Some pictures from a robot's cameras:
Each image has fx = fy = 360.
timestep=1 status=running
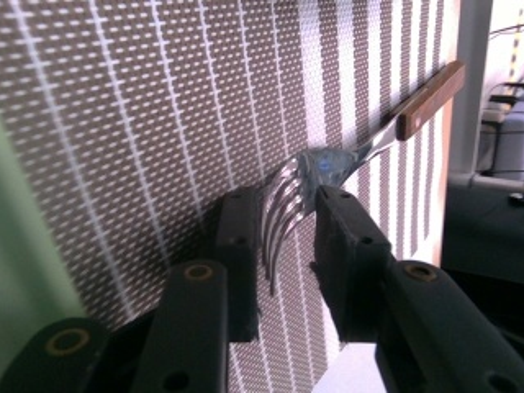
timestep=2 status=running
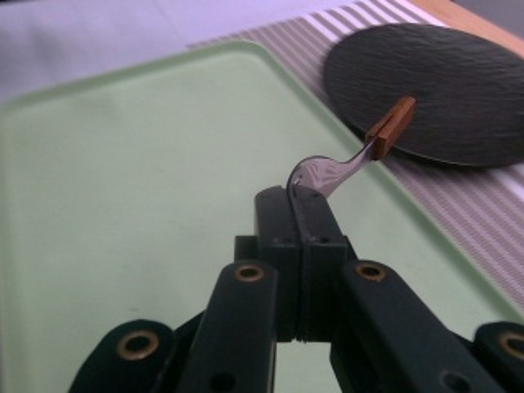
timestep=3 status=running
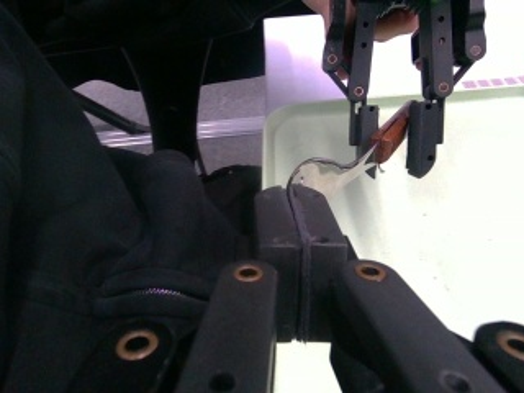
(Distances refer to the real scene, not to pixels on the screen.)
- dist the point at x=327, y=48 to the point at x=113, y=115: 1.60 m.
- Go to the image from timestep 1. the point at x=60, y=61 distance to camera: 0.07 m.
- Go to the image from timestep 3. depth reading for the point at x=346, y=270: 0.07 m.
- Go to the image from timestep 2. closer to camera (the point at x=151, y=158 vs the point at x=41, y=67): The point at x=151, y=158.
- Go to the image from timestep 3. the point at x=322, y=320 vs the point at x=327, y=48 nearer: The point at x=322, y=320.
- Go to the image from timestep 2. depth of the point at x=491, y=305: 0.21 m.
